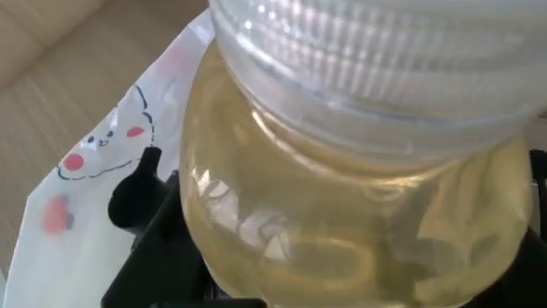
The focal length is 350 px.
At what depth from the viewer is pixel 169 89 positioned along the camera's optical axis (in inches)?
9.26

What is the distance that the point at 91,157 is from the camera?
237 mm

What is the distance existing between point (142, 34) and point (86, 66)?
0.09 meters

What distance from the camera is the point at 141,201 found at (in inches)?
7.26

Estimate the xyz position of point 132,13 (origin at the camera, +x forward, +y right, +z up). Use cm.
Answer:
(54.4, -21.6, 21.7)

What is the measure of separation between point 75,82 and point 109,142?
315mm

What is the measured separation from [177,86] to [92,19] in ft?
1.39

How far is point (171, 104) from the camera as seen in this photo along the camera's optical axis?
0.780 feet

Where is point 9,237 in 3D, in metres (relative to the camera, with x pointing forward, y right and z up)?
(0.373, -0.273, -0.087)

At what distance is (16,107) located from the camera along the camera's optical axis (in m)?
0.50

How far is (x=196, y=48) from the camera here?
0.756 ft

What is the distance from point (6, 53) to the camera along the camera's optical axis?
519 mm

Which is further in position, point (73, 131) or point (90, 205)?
point (73, 131)

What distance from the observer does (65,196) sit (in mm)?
242

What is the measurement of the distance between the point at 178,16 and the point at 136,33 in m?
0.07

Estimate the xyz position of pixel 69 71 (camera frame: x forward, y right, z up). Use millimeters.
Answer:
(509, -291, 118)

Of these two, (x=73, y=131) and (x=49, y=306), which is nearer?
(x=49, y=306)

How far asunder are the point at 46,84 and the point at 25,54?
2.91 inches

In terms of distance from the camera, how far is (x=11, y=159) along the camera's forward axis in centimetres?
44.3

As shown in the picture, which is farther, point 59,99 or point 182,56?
point 59,99

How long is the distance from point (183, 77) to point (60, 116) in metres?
0.31
